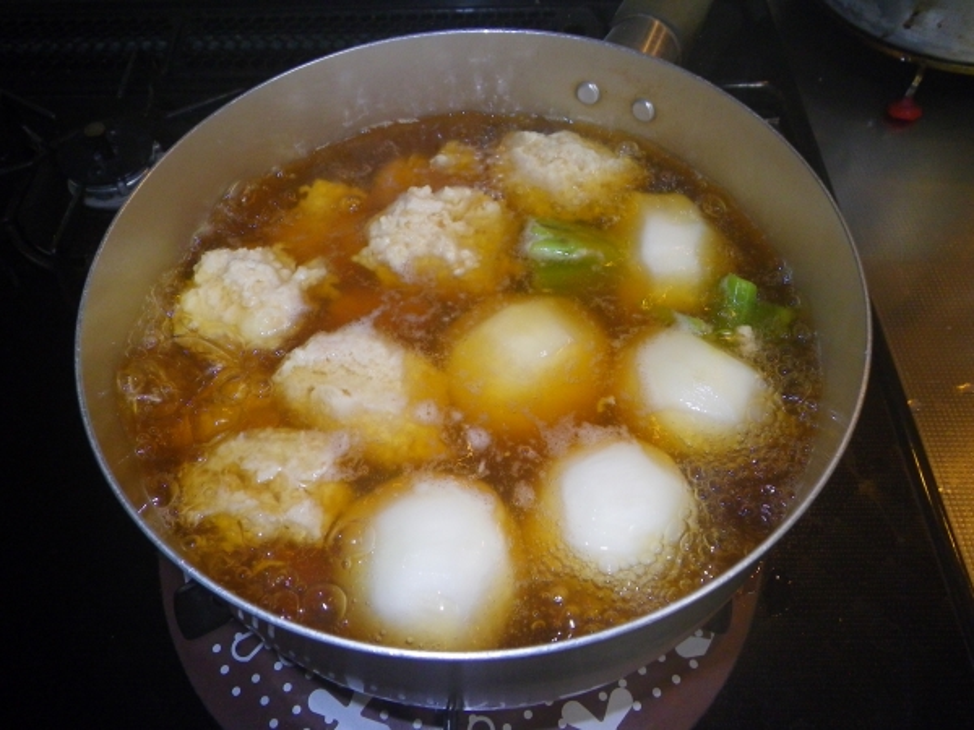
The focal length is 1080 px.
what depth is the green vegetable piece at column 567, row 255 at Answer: 0.303 m
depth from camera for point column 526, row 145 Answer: 0.322 m
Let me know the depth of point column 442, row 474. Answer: 0.267 m
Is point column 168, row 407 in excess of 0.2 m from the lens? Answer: Yes
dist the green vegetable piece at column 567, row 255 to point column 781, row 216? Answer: 0.062 m
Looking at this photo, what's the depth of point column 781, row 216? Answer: 0.306 m
